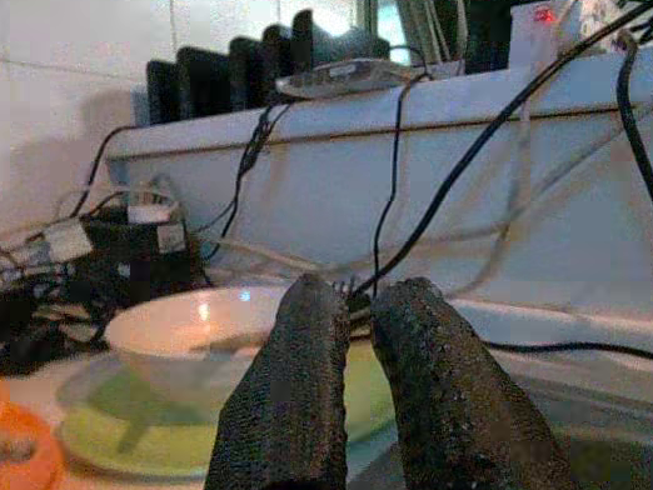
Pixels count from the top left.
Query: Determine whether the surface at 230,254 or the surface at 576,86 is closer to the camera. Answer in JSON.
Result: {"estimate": "surface at 576,86"}
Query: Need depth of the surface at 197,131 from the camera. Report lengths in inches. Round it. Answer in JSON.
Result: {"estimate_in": 26}
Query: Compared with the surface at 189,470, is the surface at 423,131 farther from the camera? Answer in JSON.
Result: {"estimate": true}
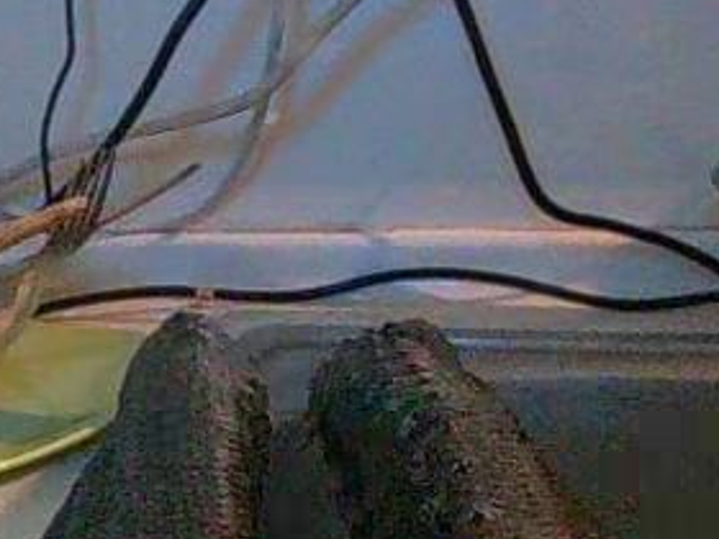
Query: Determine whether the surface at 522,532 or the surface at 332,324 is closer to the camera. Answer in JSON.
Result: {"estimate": "surface at 522,532"}
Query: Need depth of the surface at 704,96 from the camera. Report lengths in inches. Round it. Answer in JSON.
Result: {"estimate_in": 20}
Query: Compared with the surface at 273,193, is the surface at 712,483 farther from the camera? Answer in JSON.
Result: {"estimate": false}
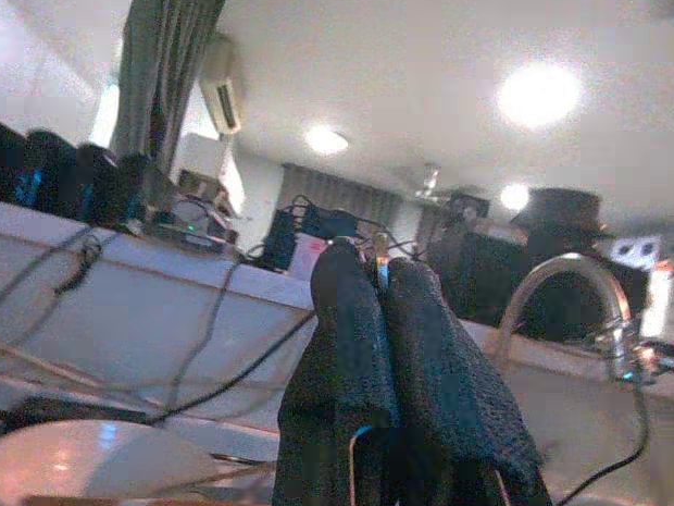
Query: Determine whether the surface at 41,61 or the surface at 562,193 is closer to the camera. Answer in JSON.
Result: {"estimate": "surface at 562,193"}
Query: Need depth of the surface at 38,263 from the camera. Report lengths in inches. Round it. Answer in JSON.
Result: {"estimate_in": 20}
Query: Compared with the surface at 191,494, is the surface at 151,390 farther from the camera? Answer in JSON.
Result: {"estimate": true}
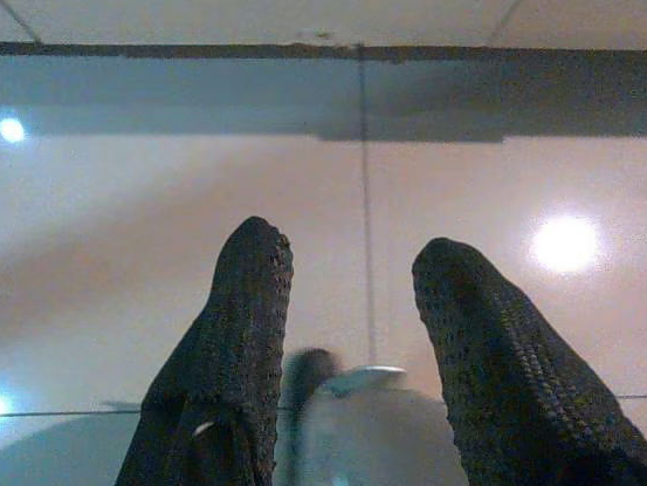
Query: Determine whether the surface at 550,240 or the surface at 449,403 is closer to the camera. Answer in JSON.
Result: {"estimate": "surface at 449,403"}
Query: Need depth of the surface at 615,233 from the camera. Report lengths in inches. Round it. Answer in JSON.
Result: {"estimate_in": 26}
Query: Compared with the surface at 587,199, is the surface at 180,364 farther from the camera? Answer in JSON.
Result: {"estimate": false}
